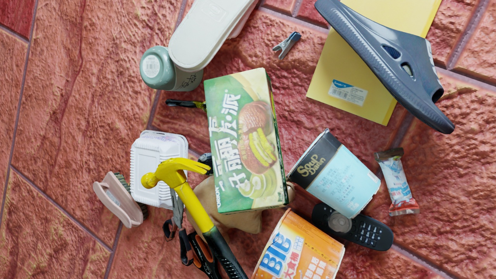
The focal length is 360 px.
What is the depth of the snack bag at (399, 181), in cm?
55.8
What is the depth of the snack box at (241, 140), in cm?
61.8
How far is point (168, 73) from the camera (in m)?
0.654
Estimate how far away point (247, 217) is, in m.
0.638
